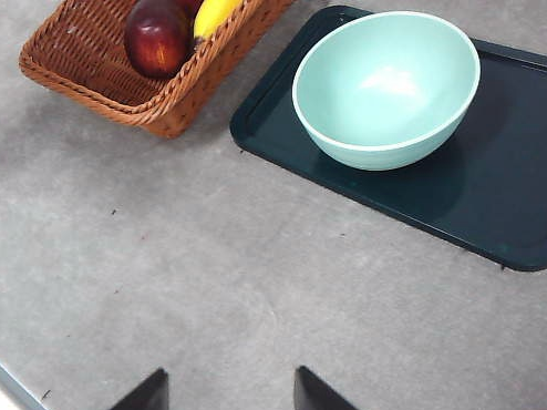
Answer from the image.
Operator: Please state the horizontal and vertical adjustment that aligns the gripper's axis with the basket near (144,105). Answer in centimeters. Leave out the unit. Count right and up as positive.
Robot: [-6.6, 4.7]
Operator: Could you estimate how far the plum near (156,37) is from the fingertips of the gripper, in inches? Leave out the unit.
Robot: 15.0
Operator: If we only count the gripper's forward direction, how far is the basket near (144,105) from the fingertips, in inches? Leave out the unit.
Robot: 11.8
